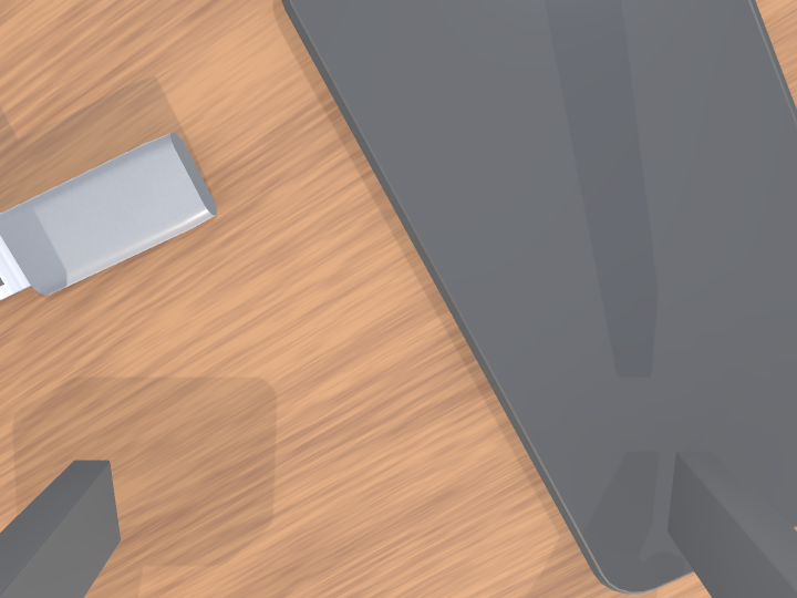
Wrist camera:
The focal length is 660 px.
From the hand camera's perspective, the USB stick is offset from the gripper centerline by 5.0 cm up.
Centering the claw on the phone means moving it 3.9 cm to the right and 4.8 cm up.
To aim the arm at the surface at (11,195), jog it 7.8 cm to the left and 5.4 cm up.
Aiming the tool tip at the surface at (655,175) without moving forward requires 5.0 cm to the right and 5.9 cm up.
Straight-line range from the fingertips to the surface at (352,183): 6.2 cm.
